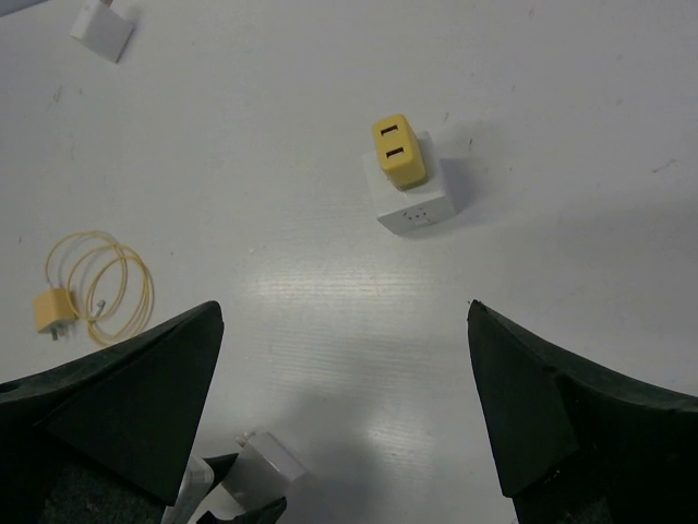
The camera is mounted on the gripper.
Input: are my fingertips left of the yellow adapter at (398, 152)? Answer yes or no.
Output: yes
Input: Are the jaws located left of the white cube socket adapter at (416, 207) in this frame? Answer yes or no.
Output: yes
